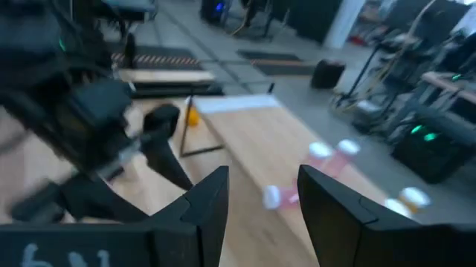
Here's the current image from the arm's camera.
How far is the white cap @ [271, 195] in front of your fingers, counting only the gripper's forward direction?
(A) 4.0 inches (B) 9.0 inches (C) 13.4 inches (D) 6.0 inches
D
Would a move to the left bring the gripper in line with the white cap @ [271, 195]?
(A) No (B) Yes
A
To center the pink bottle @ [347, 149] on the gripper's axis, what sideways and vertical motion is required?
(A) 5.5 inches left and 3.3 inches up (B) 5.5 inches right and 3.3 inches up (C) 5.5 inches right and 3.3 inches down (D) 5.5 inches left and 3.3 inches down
C
